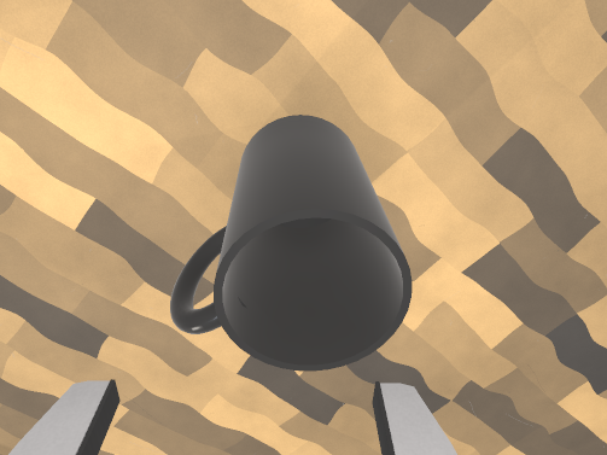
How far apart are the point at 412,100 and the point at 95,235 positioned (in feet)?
0.625

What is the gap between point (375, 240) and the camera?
0.638 feet

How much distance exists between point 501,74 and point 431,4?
0.166ft

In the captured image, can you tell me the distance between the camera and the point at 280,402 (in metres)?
0.333

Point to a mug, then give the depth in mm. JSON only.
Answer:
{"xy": [304, 264], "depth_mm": 226}

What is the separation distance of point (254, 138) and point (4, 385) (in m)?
0.253

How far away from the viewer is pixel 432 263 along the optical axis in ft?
0.923

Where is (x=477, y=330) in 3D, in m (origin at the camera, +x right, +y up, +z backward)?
(0.120, -0.071, -0.308)

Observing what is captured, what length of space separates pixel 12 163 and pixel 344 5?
0.612 ft

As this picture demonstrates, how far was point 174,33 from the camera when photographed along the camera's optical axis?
0.215 meters

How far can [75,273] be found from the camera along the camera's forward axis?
0.895 ft

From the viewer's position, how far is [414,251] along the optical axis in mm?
277

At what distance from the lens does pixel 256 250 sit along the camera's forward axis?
8.57 inches

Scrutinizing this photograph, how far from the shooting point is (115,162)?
0.243m

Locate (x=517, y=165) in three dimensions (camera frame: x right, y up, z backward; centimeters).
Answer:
(11.9, 3.4, -25.4)
